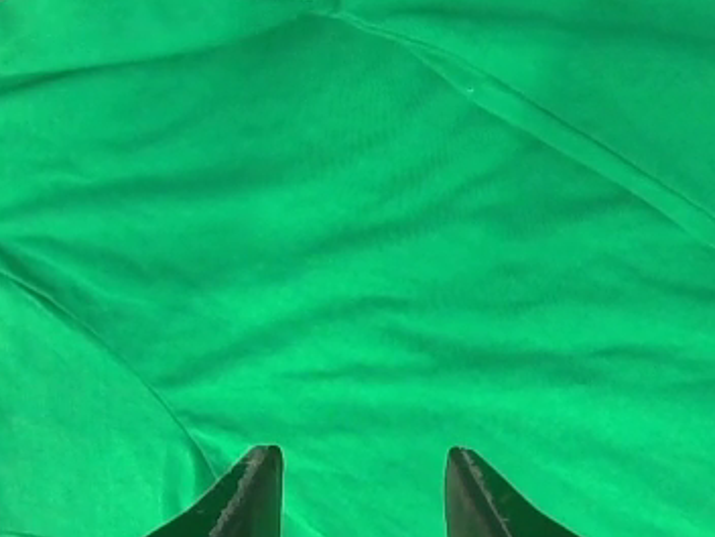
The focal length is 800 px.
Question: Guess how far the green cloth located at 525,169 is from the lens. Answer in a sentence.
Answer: The estimated depth of the green cloth located at 525,169 from the camera is 25.5 cm.

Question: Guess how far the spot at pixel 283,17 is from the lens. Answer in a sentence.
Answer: The estimated depth of the spot at pixel 283,17 from the camera is 27.8 cm.

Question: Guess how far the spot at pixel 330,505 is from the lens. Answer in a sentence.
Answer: The estimated depth of the spot at pixel 330,505 from the camera is 31.3 cm.

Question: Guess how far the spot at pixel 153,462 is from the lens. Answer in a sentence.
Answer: The estimated depth of the spot at pixel 153,462 from the camera is 35.5 cm.

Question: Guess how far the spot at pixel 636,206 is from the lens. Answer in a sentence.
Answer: The estimated depth of the spot at pixel 636,206 from the camera is 24.0 cm.

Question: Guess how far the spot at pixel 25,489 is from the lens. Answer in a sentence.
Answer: The estimated depth of the spot at pixel 25,489 from the camera is 40.9 cm.

